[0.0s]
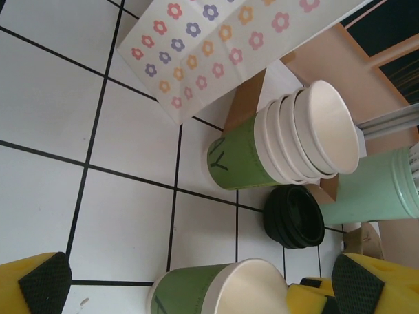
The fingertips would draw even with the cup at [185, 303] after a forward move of 2.8 in.
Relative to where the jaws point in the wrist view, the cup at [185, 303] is 4.6 in down.
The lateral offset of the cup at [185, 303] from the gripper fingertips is 0.4 in to the left.
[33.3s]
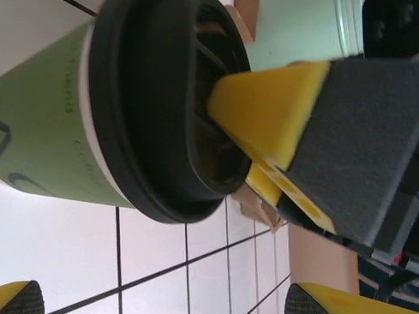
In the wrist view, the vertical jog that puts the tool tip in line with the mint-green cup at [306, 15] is 2.6 in up.
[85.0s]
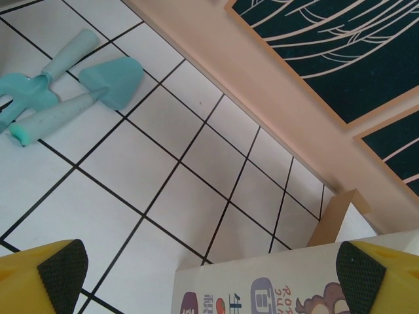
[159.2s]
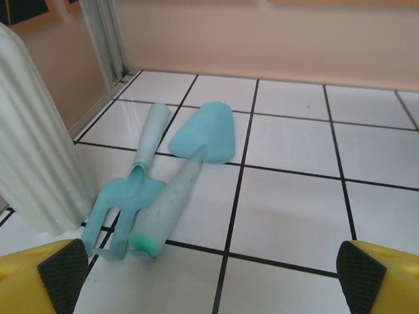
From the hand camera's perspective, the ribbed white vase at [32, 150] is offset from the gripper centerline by 0.2 in up.
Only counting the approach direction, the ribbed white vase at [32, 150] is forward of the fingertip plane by 3.0 in.
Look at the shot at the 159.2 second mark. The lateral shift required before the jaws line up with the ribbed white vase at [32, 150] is 4.4 in to the left.
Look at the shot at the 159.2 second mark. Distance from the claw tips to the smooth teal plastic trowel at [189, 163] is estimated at 6.5 in.
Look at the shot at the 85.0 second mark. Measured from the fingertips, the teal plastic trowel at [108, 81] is 13.1 in away.
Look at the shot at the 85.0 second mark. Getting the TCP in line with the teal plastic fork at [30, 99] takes 8.2 in to the left and 0.1 in up.
